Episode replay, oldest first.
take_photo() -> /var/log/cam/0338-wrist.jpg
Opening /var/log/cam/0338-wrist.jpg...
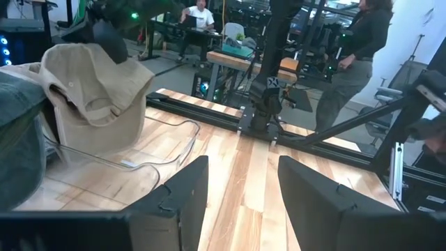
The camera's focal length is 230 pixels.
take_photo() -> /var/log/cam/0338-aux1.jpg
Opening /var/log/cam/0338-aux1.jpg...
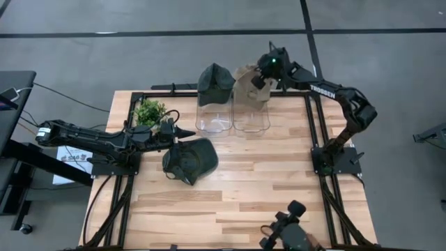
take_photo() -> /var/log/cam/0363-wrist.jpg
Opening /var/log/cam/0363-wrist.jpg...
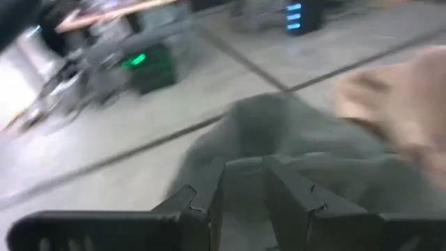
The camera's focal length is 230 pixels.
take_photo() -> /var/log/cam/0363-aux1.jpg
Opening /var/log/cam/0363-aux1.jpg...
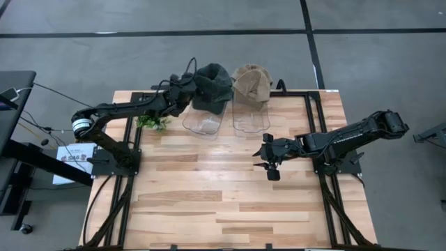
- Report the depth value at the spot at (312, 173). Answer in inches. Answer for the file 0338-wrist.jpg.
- 3.3 in.
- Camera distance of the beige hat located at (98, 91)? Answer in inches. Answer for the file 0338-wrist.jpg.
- 16.6 in.
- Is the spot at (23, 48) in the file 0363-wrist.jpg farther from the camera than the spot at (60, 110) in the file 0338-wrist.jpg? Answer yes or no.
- Yes.
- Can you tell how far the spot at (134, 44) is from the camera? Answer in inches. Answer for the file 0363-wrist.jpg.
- 86.2 in.
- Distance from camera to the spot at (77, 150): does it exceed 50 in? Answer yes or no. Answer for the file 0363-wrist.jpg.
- Yes.
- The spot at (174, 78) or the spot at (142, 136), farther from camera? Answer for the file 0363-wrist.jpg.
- The spot at (174, 78).
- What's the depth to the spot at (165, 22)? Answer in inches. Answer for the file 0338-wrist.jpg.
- 163.9 in.
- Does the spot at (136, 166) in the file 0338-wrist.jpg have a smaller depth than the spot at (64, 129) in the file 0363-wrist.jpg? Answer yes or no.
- Yes.
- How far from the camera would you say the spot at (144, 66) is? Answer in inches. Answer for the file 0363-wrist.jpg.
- 91.1 in.
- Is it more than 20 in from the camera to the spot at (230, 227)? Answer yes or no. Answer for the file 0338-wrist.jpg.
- No.
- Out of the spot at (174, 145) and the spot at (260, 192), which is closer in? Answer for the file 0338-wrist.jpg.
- The spot at (260, 192).
